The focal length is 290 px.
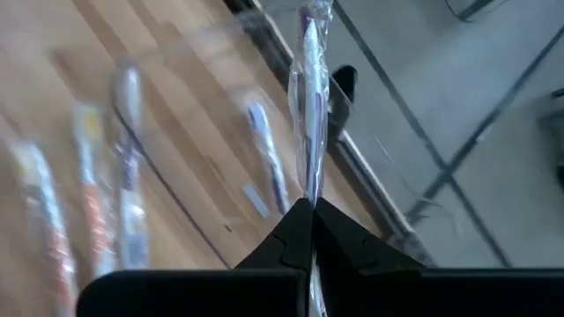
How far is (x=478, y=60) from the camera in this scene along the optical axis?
2371mm

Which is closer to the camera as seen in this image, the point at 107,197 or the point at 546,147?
the point at 107,197

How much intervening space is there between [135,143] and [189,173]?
0.171ft

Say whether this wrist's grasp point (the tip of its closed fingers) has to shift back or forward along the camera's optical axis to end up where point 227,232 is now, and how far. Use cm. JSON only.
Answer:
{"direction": "forward", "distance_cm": 15.2}

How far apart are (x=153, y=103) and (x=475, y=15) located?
3.053 m

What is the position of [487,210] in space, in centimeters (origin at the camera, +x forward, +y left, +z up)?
(192.9, -136.2, -35.8)

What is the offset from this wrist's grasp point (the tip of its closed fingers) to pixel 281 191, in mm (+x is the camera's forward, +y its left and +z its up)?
(182, 17, -15)

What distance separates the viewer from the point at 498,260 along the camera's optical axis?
1.850m

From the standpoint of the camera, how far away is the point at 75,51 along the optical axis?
9.60 inches

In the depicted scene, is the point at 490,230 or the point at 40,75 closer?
the point at 40,75

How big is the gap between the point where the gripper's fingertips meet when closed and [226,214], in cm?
17.3

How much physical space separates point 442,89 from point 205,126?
2186 millimetres

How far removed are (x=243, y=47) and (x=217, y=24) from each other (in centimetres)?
3.8

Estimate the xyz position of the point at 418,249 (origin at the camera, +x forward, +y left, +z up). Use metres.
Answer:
(0.328, -0.150, -0.105)

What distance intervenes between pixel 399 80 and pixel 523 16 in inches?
90.13

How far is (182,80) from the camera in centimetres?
28.0

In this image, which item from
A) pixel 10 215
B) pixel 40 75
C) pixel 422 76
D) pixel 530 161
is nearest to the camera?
pixel 10 215

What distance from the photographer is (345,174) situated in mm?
327

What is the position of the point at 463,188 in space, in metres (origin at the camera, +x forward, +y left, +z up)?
(1.868, -1.160, -0.201)

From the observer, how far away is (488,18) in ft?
8.600

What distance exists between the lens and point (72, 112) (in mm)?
231

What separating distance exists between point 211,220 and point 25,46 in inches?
8.14

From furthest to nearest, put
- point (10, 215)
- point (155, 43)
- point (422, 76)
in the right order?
1. point (422, 76)
2. point (155, 43)
3. point (10, 215)

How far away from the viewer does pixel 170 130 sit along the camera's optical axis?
0.859ft

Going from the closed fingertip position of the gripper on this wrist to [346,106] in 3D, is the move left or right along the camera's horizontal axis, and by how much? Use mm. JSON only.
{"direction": "right", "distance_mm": 53}

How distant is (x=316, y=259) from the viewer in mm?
90

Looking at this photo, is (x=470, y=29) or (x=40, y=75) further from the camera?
(x=470, y=29)
